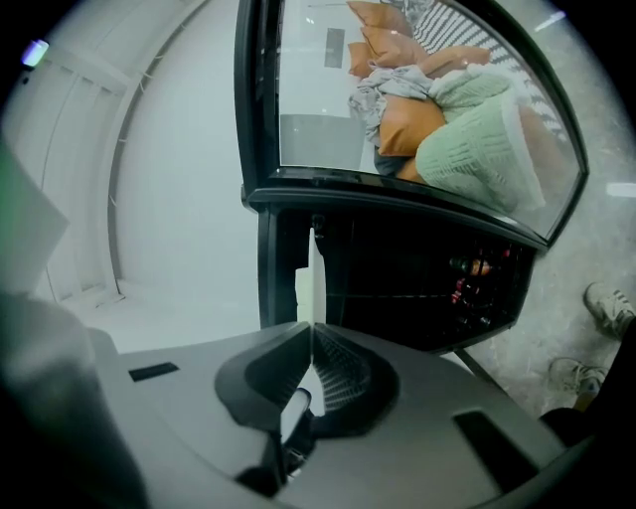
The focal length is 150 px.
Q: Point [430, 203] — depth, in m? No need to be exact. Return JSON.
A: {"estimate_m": 0.19}
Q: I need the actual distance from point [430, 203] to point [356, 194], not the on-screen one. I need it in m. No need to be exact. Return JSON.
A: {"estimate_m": 0.12}
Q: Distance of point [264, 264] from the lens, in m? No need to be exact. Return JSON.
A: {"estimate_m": 0.26}
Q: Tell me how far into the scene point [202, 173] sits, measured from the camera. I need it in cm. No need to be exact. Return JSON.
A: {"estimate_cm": 65}
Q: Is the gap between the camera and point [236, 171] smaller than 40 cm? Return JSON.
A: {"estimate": false}
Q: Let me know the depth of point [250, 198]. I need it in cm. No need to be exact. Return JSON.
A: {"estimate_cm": 18}
